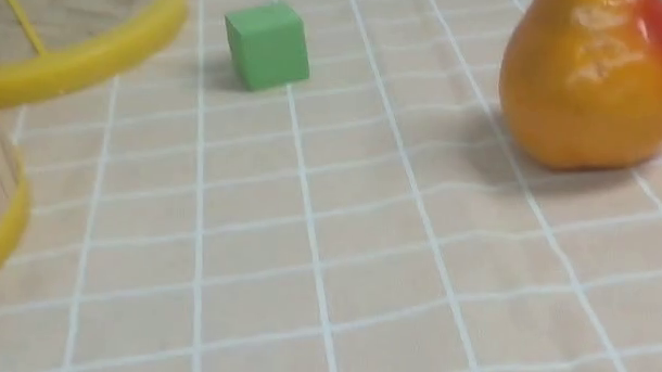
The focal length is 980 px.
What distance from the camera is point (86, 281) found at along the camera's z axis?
0.403 metres

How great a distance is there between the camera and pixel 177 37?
2.002ft

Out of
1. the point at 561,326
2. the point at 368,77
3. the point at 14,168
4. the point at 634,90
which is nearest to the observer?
the point at 561,326

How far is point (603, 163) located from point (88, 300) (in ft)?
0.724

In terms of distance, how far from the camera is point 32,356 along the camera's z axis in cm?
36.6

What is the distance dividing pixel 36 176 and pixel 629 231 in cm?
27.8

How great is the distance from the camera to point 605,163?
41.8cm

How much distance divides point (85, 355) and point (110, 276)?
0.160 feet

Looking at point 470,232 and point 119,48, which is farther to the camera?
point 119,48

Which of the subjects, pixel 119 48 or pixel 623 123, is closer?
pixel 623 123

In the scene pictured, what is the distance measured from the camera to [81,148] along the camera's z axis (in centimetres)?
50.2

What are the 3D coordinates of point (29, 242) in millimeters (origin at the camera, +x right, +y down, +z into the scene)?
(-131, 25, 432)

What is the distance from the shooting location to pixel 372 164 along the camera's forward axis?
456 mm

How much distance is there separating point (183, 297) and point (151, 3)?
0.906ft

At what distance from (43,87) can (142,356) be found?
0.796 feet

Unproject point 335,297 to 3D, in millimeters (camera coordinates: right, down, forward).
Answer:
(2, 43, 373)

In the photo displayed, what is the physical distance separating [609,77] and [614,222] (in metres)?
0.058

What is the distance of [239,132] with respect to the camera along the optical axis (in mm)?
496

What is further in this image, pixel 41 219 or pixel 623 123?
pixel 41 219

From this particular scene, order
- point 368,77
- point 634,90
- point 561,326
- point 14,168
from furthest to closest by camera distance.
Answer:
1. point 368,77
2. point 14,168
3. point 634,90
4. point 561,326

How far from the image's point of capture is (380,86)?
524mm

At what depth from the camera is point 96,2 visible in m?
0.609

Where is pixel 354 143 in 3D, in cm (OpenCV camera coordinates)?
(1.1, -2.0, 47.4)
